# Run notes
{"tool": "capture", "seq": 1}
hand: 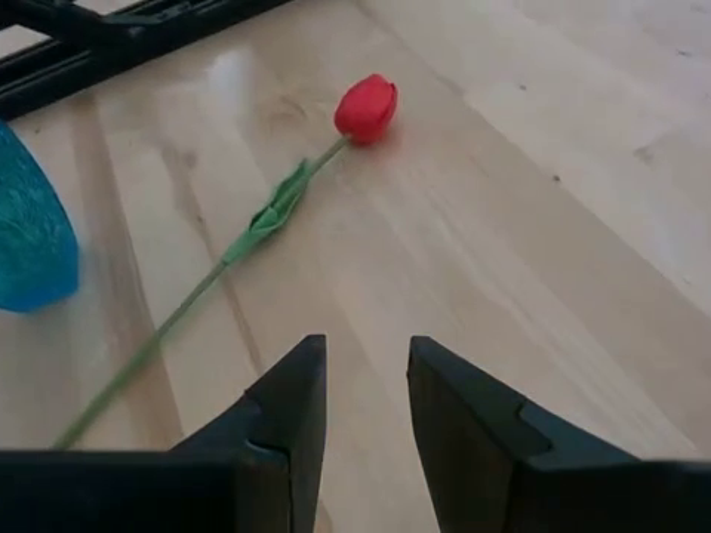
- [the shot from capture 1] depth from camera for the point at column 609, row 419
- 20.1 centimetres
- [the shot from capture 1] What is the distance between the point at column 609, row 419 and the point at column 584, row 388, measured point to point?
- 1.5 centimetres
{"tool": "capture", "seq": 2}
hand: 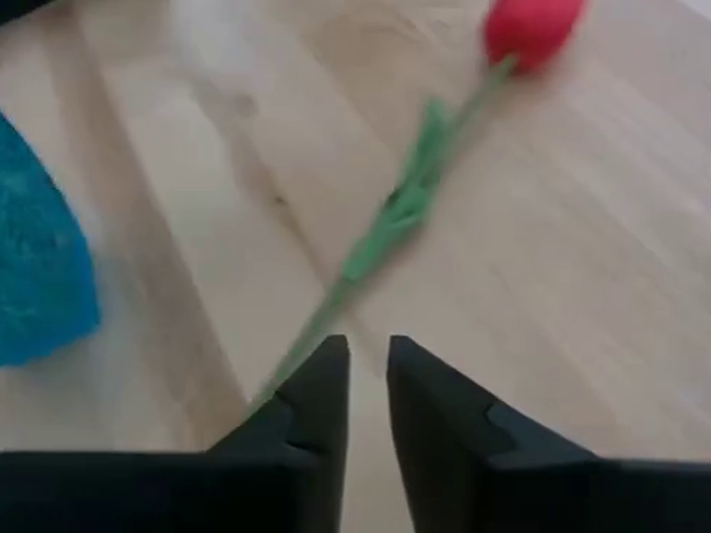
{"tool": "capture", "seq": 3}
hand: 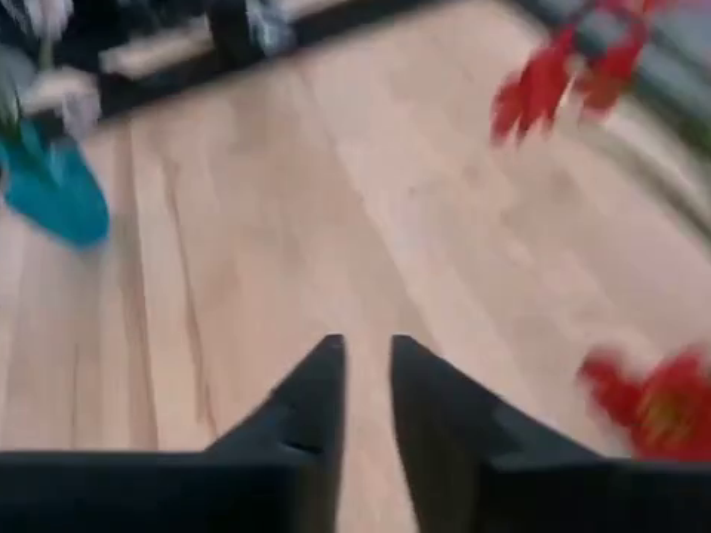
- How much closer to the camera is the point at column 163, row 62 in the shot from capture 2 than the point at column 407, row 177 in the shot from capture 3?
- 26.9 centimetres
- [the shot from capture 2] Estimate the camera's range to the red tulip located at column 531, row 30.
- 18.7 centimetres
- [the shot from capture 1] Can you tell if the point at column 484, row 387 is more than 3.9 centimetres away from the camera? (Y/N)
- Y
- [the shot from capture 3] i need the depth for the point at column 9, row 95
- 35.8 centimetres
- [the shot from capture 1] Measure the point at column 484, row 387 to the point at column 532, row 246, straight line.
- 18.9 centimetres
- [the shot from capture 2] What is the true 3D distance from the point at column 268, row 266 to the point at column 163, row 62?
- 13.0 centimetres
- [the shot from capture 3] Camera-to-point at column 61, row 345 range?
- 43.6 centimetres
